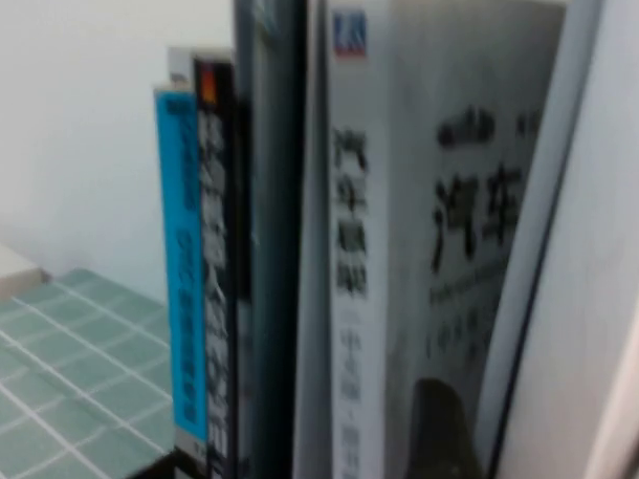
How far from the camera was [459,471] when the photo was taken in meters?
0.08

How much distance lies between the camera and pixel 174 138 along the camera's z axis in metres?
0.20

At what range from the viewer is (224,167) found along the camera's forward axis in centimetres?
17.6

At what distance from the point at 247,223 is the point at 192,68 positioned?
0.154 ft

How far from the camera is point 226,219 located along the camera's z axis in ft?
0.59

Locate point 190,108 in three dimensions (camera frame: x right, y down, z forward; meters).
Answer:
(-0.038, -0.039, 0.186)

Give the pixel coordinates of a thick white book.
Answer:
(450, 229)

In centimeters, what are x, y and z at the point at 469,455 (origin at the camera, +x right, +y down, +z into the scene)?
(2.0, 2.9, 8.6)

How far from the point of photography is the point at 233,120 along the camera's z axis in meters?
0.17

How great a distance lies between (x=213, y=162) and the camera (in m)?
0.18

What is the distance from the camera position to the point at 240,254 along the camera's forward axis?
0.591 feet

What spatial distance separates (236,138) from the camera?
170mm
